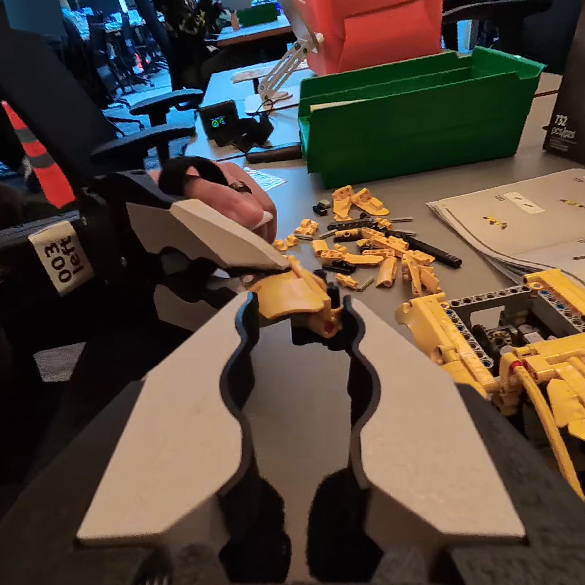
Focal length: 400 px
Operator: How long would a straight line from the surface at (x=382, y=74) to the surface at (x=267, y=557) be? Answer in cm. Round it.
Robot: ~70 centimetres
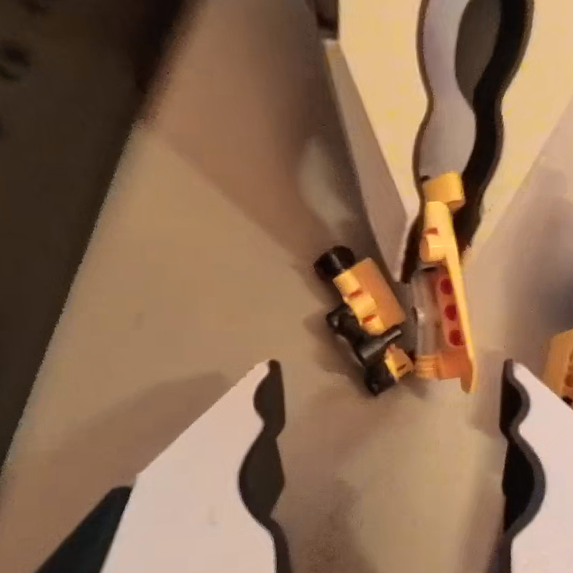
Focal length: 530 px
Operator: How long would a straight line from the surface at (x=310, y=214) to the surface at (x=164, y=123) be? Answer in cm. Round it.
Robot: ~5 centimetres
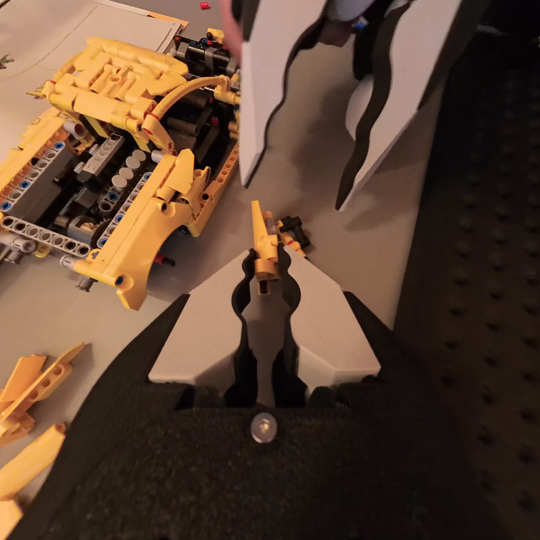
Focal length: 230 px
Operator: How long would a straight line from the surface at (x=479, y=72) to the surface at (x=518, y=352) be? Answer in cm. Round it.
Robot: ~27 centimetres
